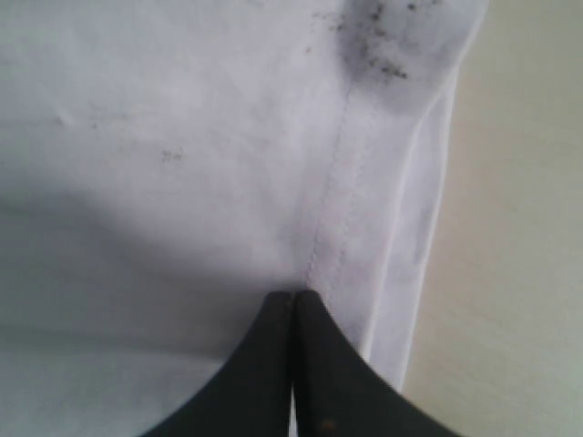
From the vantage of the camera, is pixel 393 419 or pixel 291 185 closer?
pixel 393 419

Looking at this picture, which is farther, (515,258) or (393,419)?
(515,258)

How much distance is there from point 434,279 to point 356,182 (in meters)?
0.037

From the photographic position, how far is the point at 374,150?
0.429ft

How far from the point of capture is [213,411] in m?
0.066

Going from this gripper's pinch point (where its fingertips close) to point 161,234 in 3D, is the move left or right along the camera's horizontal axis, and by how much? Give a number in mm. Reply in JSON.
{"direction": "left", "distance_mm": 36}

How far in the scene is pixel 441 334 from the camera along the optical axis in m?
0.136

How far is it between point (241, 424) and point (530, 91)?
0.119 m

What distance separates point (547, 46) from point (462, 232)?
0.191ft

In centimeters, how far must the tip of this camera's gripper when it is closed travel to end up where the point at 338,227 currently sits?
3.0

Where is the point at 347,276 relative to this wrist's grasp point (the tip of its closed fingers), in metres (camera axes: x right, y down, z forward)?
(0.015, -0.011, 0.012)

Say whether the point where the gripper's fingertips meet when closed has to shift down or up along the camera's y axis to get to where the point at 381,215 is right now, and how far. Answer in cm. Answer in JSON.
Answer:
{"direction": "up", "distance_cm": 2.9}

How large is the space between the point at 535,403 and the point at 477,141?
0.264ft

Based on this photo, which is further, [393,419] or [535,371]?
[535,371]

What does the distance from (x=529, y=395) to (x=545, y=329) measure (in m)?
0.021

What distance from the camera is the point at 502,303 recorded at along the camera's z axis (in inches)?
5.29

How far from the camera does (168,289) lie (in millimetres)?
123

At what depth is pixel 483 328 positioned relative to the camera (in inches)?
5.31

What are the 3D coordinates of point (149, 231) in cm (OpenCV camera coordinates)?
(-3.7, 0.9, 11.9)

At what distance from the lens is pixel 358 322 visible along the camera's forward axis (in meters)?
0.131

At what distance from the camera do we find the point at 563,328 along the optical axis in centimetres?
13.4

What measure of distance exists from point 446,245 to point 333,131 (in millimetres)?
48

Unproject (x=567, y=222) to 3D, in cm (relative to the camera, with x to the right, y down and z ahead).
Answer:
(8.0, 0.7, 13.2)

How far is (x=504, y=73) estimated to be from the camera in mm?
130

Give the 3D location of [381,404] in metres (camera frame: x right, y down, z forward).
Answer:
(0.014, 0.031, 0.068)
